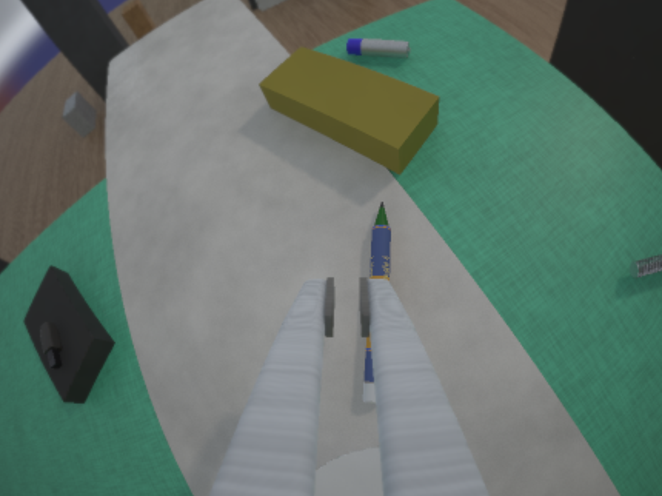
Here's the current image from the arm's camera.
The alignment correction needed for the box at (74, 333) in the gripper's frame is 0.188 meters to the left and 0.079 meters down.
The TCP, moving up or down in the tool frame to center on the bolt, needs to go 0.016 meters down.
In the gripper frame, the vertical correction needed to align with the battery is 0.089 meters up.
